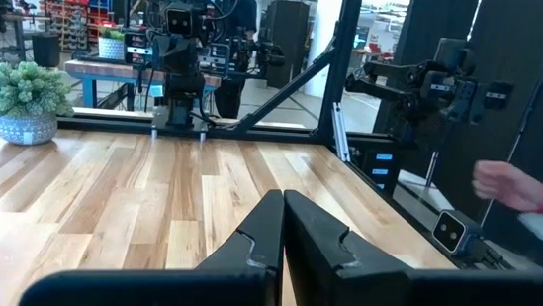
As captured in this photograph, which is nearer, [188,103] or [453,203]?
[188,103]

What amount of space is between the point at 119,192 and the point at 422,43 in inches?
113.19

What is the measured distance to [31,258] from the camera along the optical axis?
32.0 cm

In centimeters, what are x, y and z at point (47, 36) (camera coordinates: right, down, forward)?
(-337.2, -176.0, 463.7)

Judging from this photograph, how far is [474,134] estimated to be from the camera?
7.749 feet

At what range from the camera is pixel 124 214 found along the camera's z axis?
16.54 inches

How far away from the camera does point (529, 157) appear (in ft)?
6.296

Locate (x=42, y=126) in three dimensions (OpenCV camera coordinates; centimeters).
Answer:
(-41.6, -4.8, 55.9)

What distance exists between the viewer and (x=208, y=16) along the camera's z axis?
0.588m

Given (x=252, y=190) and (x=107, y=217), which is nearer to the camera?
(x=107, y=217)

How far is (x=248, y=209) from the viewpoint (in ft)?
1.576

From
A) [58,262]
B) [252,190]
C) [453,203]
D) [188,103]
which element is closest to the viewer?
[58,262]

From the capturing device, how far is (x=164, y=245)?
37.5 centimetres

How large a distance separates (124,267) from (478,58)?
273.1 cm

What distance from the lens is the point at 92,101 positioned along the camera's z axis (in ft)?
5.416

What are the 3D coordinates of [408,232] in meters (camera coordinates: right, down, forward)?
(0.205, 0.119, 0.487)

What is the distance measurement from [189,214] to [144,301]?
1.403ft

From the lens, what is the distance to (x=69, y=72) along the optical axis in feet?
4.984

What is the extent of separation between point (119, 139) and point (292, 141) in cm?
40.4

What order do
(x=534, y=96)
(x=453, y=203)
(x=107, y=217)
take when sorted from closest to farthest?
(x=107, y=217), (x=534, y=96), (x=453, y=203)

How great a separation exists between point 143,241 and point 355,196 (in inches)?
14.26

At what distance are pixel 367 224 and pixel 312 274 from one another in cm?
44.5

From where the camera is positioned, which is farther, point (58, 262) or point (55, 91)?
point (55, 91)
